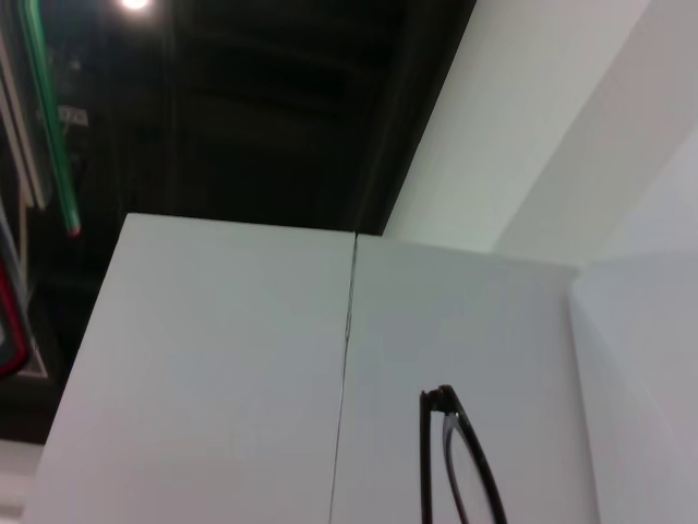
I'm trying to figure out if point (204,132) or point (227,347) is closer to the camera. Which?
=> Point (227,347) is closer.
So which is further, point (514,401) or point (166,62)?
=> Farther: point (166,62)
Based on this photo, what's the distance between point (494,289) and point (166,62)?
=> Close to 265.1 cm.
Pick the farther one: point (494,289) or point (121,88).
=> The more distant is point (121,88).
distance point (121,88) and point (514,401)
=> About 299.5 cm, straight-line.
